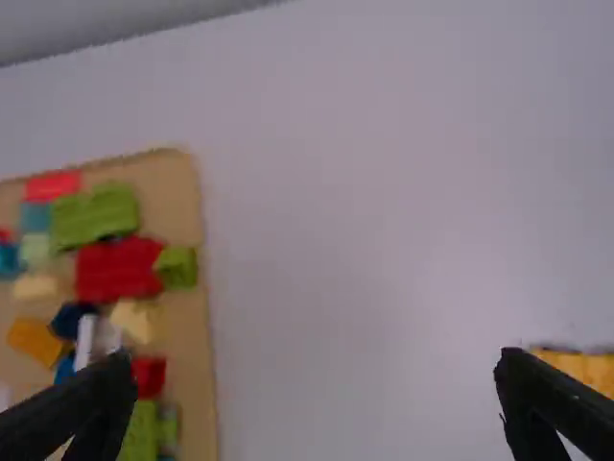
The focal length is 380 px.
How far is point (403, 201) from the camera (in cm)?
36.2
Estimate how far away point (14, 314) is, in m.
0.408
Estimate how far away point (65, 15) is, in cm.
43.4
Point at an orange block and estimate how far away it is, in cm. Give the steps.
Pixel: (29, 336)
Edge pixels: (30, 354), (46, 324)
Size in pixels = √((46 - 30)² + (354 - 324)²) = 34 px
Real size ≈ 3.3 cm
Distance = focal length · real size / size in pixels = 380 · 3.3 / 34 = 36.9 cm
